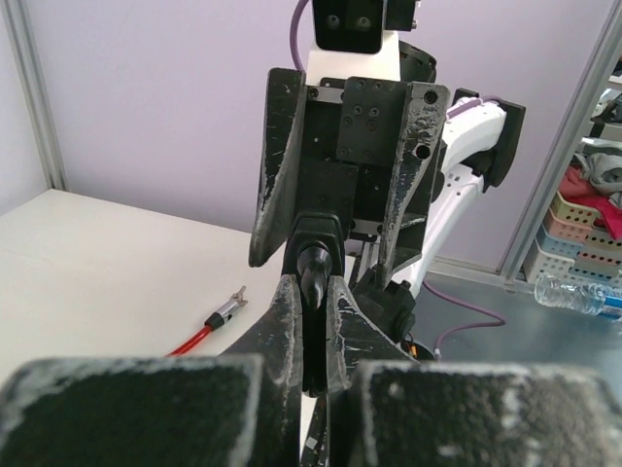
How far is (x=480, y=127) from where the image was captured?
18.80 inches

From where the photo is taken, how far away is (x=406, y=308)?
526mm

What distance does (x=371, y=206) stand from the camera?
0.26 m

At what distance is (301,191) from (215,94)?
2.050 feet

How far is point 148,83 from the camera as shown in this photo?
82.1 cm

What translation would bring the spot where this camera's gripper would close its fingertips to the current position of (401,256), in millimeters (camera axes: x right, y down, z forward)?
(51, -5, 92)

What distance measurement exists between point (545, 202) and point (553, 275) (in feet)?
0.48

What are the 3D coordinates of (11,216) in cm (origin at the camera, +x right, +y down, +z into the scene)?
(-59.6, -3.4, 84.3)

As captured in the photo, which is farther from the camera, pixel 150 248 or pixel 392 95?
pixel 150 248

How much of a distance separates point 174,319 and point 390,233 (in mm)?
543

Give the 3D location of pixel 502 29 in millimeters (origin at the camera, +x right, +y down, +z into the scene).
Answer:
(300, -318, 639)

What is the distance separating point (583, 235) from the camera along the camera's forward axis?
0.73 meters

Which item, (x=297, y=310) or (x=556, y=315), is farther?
(x=556, y=315)

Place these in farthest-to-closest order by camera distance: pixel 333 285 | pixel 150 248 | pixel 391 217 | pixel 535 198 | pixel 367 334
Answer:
pixel 150 248 → pixel 535 198 → pixel 391 217 → pixel 333 285 → pixel 367 334

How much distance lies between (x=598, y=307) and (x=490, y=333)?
0.22 m

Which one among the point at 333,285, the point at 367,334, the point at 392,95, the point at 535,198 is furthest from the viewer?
the point at 535,198

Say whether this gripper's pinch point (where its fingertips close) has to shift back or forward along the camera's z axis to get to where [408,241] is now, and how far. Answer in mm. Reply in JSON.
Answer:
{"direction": "forward", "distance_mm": 94}

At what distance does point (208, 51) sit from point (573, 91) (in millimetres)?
629

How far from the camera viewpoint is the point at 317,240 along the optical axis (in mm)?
164

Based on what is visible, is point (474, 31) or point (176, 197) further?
point (176, 197)

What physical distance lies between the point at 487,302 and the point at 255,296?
42.8 cm

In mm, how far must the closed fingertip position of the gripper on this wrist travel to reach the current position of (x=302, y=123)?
120

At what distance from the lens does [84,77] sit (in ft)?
2.76

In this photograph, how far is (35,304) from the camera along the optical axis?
2.147 ft

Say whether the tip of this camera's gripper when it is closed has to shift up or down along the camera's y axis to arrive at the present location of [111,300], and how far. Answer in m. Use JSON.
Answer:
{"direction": "down", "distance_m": 0.088}

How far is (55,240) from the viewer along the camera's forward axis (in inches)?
31.12

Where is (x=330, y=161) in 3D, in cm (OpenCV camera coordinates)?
(1.2, -4.3, 25.4)
